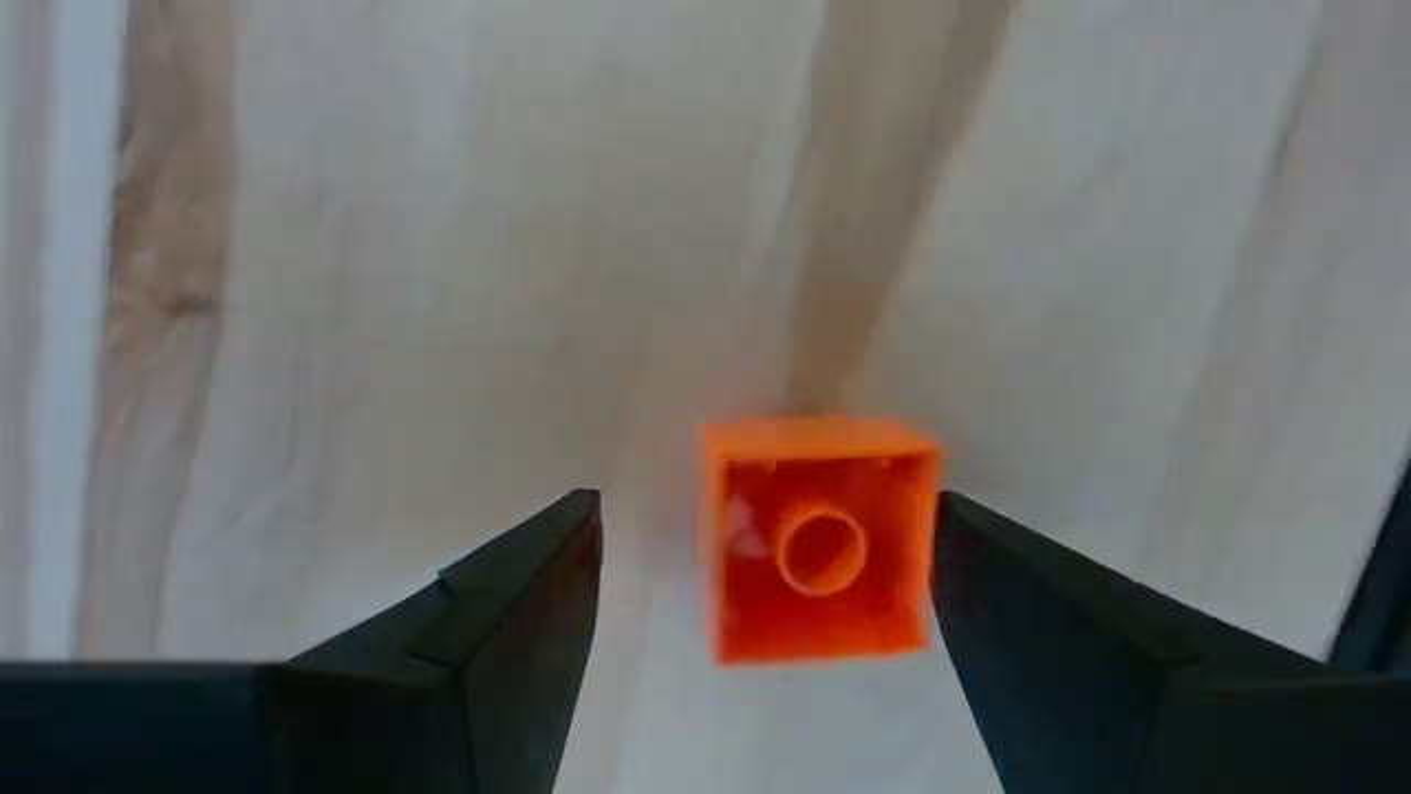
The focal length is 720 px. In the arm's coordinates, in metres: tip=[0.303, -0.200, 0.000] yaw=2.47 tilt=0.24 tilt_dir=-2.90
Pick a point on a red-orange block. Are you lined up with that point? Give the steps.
Red-orange block: at (821, 481)
Going straight down, the gripper lands at: (777, 528)
Error right in the image ~ 0.007 m
Error up in the image ~ 0.008 m
Image right, in the arm's axes = (cos(yaw), sin(yaw)) = (cos(2.47), sin(2.47)) = (-0.783, 0.622)
Image up, in the arm's axes = (-sin(yaw), cos(yaw)) = (-0.622, -0.783)
Move = error right * image right + error up * image up = 0.007 * (-0.783, 0.622) + 0.008 * (-0.622, -0.783) = (-0.010, -0.002) m
Target = tip + move = (0.303, -0.200) + (-0.010, -0.002) = (0.293, -0.202) m
Length of the move = sqrt((-0.010)**2 + (-0.002)**2) = 0.010 m
Lined up (within 0.02 m)? 0.010 < 0.02, so yes
